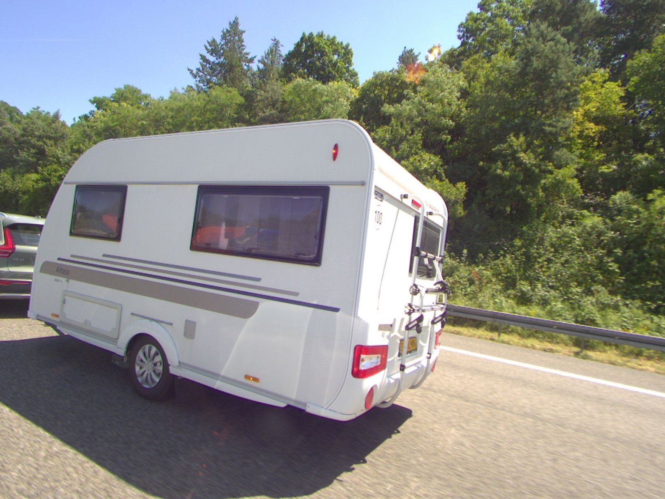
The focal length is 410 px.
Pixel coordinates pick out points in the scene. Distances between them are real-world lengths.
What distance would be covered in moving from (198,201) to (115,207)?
3.97 feet

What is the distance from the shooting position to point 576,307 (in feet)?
46.4

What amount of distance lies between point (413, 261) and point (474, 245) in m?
0.41

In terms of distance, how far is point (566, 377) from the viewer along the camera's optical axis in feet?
25.3

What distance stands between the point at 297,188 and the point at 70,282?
14.9 feet

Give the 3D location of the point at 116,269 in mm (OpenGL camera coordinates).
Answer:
(-2225, -194, -4092)

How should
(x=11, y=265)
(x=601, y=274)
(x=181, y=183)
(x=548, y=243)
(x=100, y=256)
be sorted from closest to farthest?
(x=181, y=183)
(x=100, y=256)
(x=11, y=265)
(x=601, y=274)
(x=548, y=243)

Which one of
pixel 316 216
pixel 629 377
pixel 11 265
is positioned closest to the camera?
pixel 316 216

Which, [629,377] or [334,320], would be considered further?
[629,377]

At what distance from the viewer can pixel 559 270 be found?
1532 centimetres

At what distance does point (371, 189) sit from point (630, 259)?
51.0 ft

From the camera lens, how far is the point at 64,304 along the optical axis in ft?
18.8

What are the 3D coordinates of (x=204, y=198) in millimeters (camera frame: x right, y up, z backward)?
(-1139, 434, -3604)

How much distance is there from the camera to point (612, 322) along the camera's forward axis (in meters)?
12.9

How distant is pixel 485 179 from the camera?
2532 millimetres

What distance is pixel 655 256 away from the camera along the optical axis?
47.0ft

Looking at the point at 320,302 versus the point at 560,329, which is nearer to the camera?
the point at 320,302

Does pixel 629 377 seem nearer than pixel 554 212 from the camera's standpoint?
Yes

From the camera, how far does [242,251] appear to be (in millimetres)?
3354

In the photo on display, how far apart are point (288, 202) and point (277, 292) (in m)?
0.67

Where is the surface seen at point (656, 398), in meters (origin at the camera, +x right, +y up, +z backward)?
(5.34, -2.37, -7.02)

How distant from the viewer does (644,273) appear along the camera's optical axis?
561 inches

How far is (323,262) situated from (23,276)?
16.0 ft
